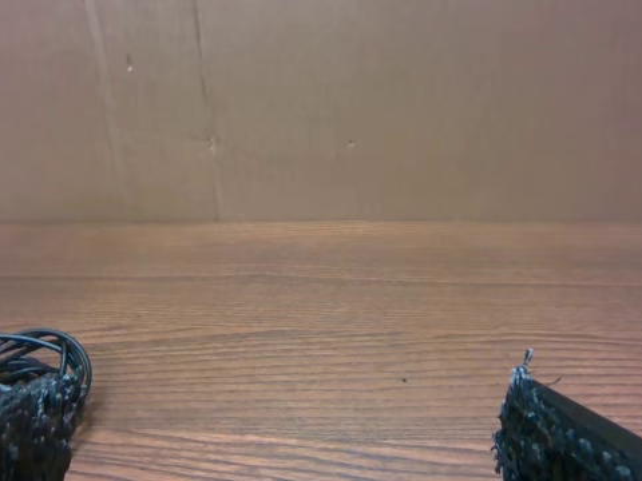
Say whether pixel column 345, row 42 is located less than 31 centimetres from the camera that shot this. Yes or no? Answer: no
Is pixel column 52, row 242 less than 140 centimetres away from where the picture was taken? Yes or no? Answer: yes
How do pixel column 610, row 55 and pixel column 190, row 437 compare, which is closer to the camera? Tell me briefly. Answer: Pixel column 190, row 437, it seems.
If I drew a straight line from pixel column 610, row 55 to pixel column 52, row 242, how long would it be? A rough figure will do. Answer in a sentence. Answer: It comes to 76 centimetres.
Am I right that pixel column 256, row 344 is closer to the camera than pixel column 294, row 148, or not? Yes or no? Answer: yes
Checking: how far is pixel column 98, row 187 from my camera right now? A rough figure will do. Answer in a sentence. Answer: That's 63 centimetres.
